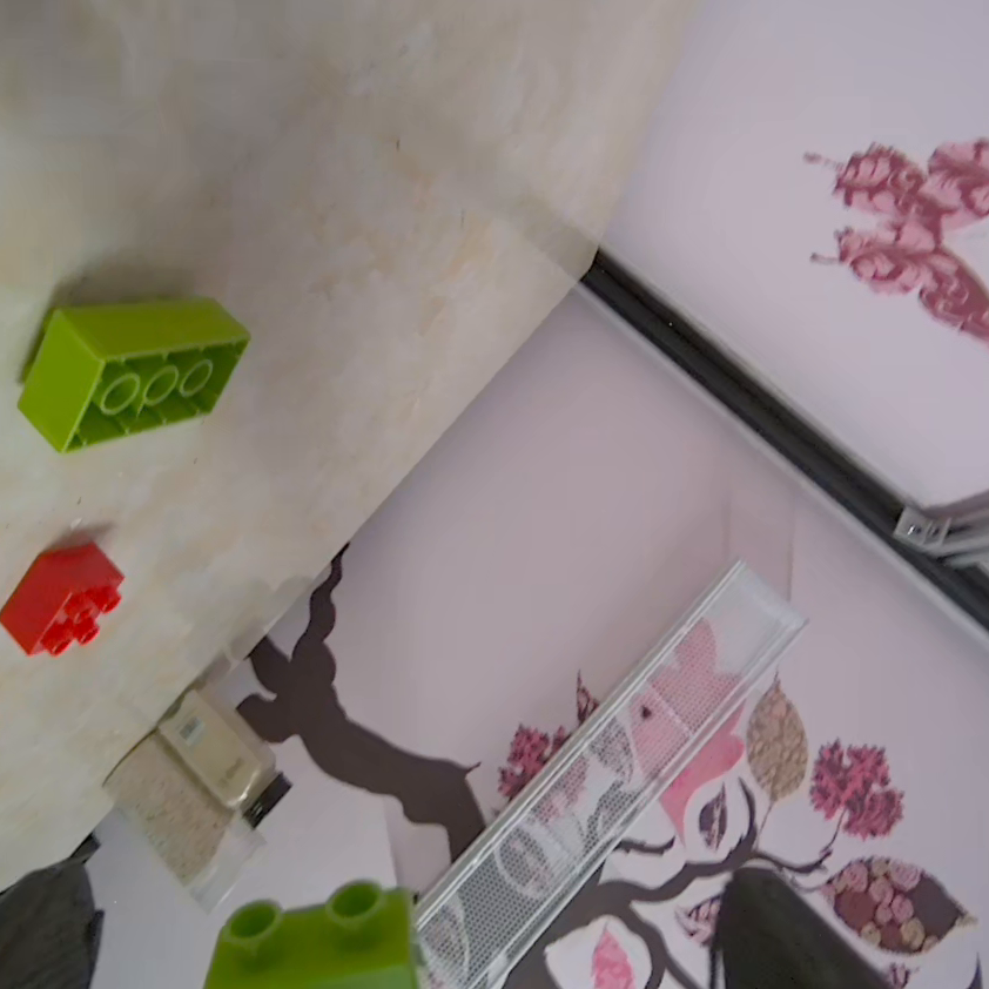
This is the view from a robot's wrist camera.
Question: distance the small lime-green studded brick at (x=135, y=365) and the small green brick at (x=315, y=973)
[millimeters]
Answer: About 157 mm.

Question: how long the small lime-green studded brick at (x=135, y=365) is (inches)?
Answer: 3 in.

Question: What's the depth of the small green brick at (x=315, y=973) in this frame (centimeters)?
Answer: Approximately 11 cm.

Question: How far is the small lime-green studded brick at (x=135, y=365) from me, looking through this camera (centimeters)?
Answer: It's roughly 22 cm from the lens.

